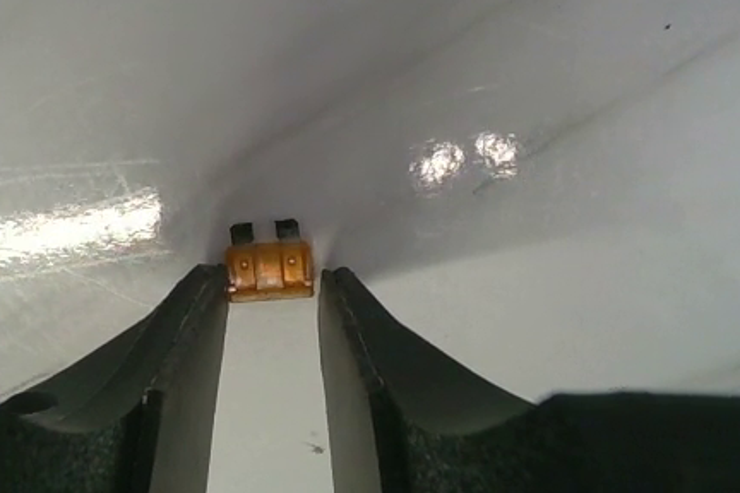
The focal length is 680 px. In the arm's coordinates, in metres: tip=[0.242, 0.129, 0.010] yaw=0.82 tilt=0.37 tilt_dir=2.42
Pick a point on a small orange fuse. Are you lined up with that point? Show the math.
Small orange fuse: pixel (269, 271)
Where the gripper would land: (258, 281)
Gap right in the picture ≈ 0.002 m
Gap up in the picture ≈ 0.005 m
Picture right, in the arm's axes = (cos(yaw), sin(yaw)) = (cos(0.82), sin(0.82)) = (0.682, 0.731)
Picture up, in the arm's axes = (-sin(yaw), cos(yaw)) = (-0.731, 0.682)
Move = gap right · picture right + gap up · picture up = 0.002 · (0.682, 0.731) + 0.005 · (-0.731, 0.682) = (-0.002, 0.005) m
Target = tip + move = (0.242, 0.129) + (-0.002, 0.005) = (0.240, 0.134) m
Distance to move = √((-0.002)² + 0.005²) = 0.005 m
Lined up (within 0.02 m)? 0.005 < 0.02, so yes
